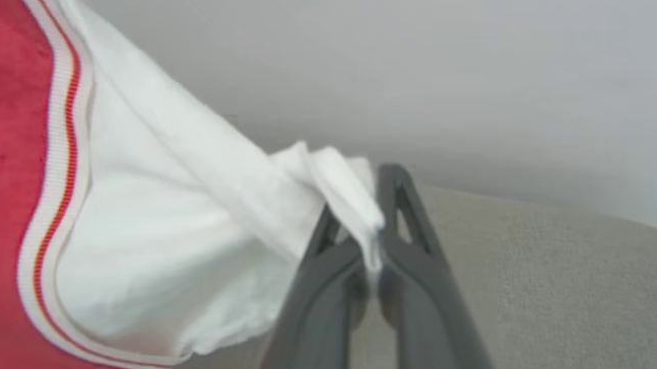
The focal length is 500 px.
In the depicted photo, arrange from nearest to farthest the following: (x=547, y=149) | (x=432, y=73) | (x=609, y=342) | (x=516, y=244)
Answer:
(x=609, y=342) < (x=516, y=244) < (x=432, y=73) < (x=547, y=149)

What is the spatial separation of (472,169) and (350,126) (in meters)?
0.175

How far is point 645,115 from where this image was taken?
20.87 inches

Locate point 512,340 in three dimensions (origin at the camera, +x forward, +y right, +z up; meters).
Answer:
(0.392, 0.146, -0.123)

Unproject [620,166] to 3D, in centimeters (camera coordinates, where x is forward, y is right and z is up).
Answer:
(59.6, 36.7, 2.2)

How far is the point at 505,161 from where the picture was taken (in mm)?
629

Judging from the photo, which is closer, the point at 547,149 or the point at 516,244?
the point at 516,244

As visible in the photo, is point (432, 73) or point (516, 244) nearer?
point (516, 244)

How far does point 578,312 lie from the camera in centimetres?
40.9

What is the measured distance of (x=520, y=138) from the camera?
593 mm

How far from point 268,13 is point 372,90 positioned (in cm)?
14.6

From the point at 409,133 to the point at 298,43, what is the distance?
18.0 centimetres

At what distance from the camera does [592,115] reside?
0.544 meters

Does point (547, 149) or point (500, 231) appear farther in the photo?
point (547, 149)

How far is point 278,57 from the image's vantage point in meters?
0.563

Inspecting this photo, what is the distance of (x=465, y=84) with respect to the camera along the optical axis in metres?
0.544

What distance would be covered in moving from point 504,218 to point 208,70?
379mm

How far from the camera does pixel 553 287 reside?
42.3 cm

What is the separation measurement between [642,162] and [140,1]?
618mm

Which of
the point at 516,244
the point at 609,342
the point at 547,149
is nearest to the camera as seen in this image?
the point at 609,342

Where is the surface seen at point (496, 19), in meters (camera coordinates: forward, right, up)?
(0.474, 0.167, 0.165)

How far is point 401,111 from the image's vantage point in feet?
1.946

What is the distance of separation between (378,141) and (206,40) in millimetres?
242
